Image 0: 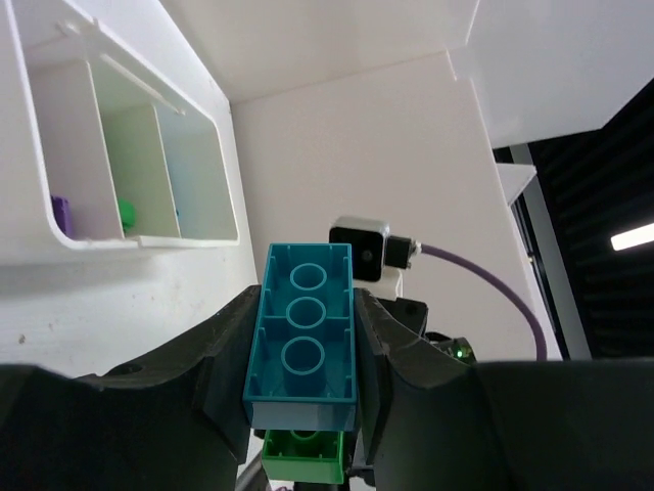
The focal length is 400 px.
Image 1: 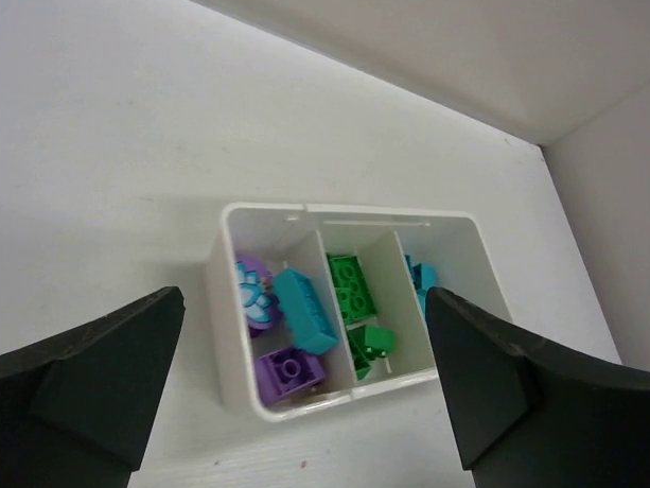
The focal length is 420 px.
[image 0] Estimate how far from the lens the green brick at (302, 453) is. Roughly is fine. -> approximately 16 cm
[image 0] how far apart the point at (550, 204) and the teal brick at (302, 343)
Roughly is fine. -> approximately 430 cm
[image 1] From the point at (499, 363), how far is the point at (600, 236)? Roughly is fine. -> approximately 78 cm
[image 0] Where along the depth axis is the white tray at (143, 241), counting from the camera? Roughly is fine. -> approximately 24 cm
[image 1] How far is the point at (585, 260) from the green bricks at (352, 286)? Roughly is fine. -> approximately 53 cm
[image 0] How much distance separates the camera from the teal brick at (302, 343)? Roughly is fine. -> approximately 12 cm
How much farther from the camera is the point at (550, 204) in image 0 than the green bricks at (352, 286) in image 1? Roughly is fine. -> 342 cm
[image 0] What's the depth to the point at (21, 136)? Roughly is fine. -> approximately 17 cm
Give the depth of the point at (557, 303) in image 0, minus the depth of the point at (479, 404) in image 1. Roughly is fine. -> 363 cm
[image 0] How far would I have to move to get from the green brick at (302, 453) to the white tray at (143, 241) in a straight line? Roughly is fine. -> approximately 16 cm
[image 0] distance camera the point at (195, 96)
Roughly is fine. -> approximately 67 cm
